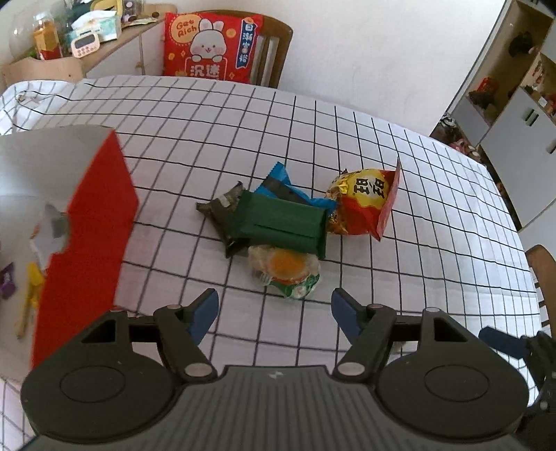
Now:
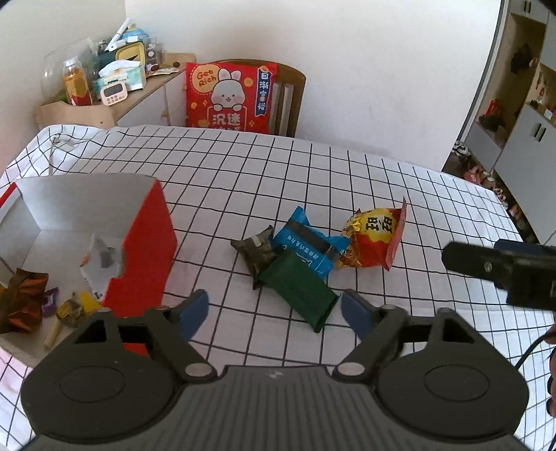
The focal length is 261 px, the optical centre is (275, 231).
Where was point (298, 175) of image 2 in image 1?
[279, 128]
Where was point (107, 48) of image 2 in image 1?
[82, 0]
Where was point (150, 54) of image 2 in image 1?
[128, 5]
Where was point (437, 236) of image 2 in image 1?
[429, 207]
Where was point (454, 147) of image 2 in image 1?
[441, 118]
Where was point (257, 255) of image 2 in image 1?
[225, 218]
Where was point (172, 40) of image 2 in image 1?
out of view
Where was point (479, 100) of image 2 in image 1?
[472, 76]
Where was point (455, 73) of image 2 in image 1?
[452, 44]
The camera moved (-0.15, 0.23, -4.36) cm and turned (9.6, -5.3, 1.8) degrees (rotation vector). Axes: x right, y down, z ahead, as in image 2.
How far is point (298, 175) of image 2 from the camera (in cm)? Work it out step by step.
Match in image 1: (279, 128)
Lens distortion: small
With the camera's turn undone = (279, 128) rotated by (-9.6, 5.3, -1.8) degrees = (300, 175)
Parallax in x = 300 - 298 = 2 px, too small to triangulate
Estimated depth ≈ 43.7 cm
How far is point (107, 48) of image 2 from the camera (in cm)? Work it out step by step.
Match in image 1: (82, 0)
Lens distortion: too large to triangulate
Estimated depth ≈ 62.0 cm
